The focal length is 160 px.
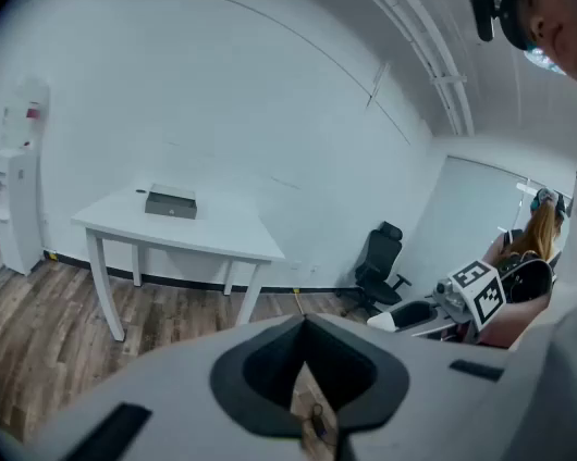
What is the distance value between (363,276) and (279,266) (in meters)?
0.946

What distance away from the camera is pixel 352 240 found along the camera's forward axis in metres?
1.790

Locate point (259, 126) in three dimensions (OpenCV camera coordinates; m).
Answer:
(-0.203, -0.698, 1.004)

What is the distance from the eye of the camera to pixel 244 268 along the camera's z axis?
1379 mm

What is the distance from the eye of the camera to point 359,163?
1426 mm

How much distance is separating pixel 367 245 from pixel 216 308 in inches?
71.25

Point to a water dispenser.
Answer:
(13, 194)

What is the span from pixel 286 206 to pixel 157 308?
123.4 cm

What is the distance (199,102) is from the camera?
0.803m

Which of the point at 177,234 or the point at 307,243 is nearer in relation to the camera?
the point at 177,234

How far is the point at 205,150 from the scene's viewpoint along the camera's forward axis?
3.082ft

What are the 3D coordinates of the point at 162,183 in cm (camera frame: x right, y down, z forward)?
(-80.4, -30.3, 90.6)

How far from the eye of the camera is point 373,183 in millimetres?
1589

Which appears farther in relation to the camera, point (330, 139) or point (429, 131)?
point (429, 131)

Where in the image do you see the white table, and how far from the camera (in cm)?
(209, 239), 65.1 cm

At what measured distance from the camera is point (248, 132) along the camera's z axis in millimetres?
993

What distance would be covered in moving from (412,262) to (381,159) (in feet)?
5.076

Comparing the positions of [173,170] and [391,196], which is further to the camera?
[391,196]

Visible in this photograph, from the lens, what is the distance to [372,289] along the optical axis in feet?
5.144

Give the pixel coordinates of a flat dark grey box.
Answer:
[171, 203]
